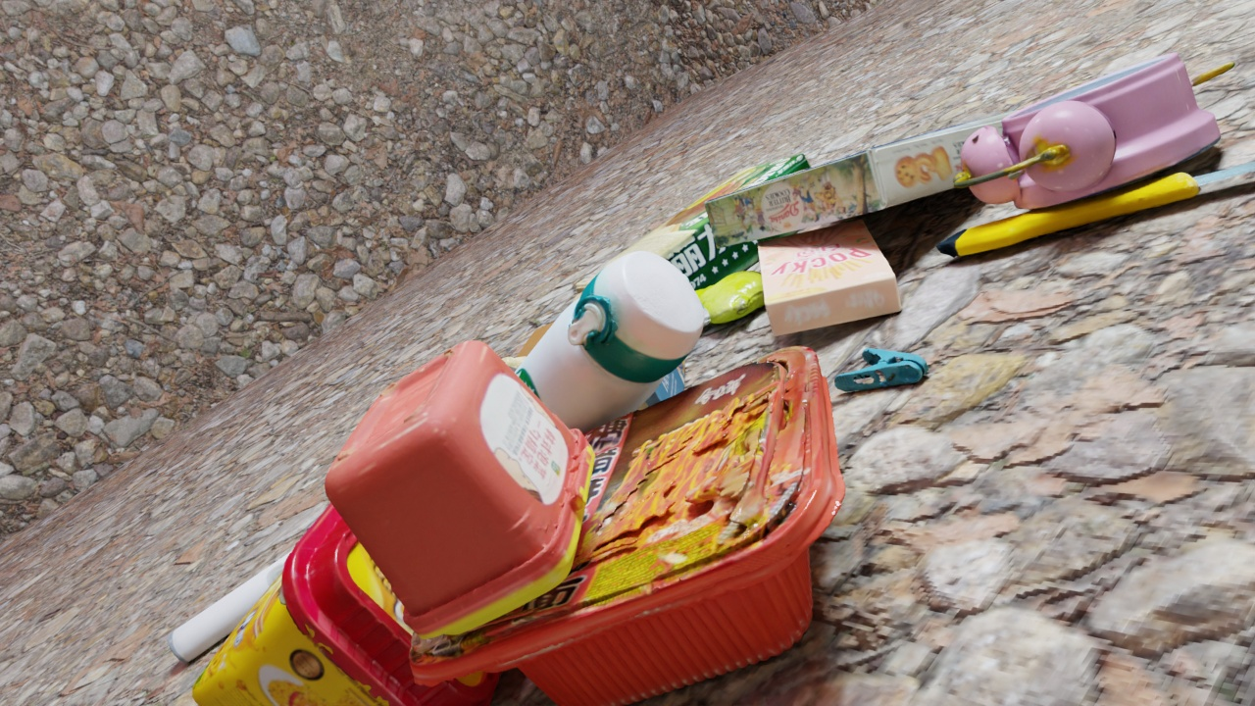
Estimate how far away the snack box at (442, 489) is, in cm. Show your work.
Opposite edges: (399, 381), (539, 596)
Actual span ≈ 9.9 cm
Apparent span = √((539 − 399)² + (596 − 381)²) = 257 px
Focal length ≈ 900 px
Distance from the camera = focal length × actual span / apparent span = 900 × 9.9 / 257 = 34.7 cm
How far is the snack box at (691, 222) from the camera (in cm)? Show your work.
Opposite edges: (661, 257), (805, 155)
Actual span ≈ 17.3 cm
Apparent span = √((805 − 661)² + (257 − 155)²) = 176 px
Distance from the camera = focal length × actual span / apparent span = 900 × 17.3 / 176 = 88.5 cm
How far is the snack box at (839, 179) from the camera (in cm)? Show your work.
Opposite edges: (707, 214), (1001, 125)
Actual span ≈ 24.4 cm
Apparent span = √((1001 − 707)² + (214 − 125)²) = 307 px
Distance from the camera = focal length × actual span / apparent span = 900 × 24.4 / 307 = 71.5 cm
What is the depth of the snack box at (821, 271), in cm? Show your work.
Opposite edges: (763, 301), (895, 274)
Actual span ≈ 9.6 cm
Apparent span = √((895 − 763)² + (301 − 274)²) = 135 px
Distance from the camera = focal length × actual span / apparent span = 900 × 9.6 / 135 = 64.0 cm
